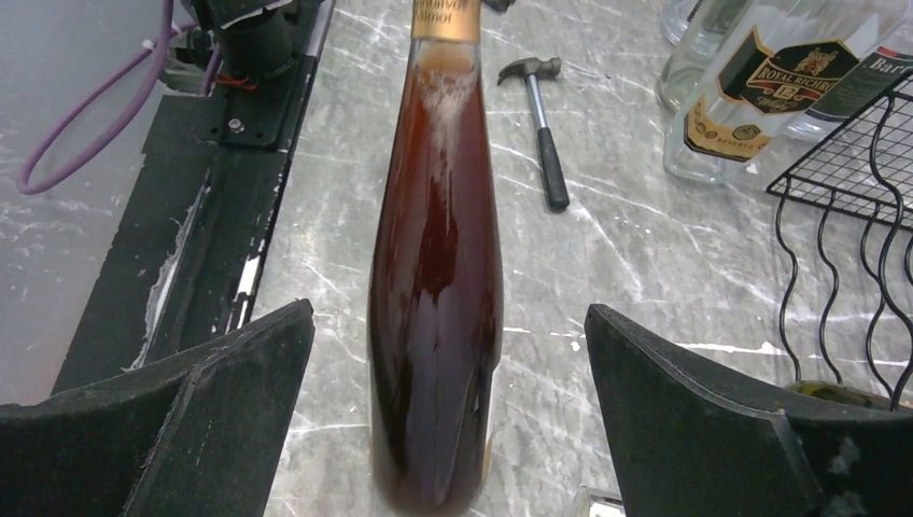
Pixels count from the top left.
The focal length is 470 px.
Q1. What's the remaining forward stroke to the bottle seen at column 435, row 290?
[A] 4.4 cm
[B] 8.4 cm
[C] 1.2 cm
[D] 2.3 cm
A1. [A] 4.4 cm

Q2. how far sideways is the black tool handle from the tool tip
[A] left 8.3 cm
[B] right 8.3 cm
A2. [B] right 8.3 cm

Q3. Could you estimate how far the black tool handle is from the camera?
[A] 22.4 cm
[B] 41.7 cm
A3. [B] 41.7 cm

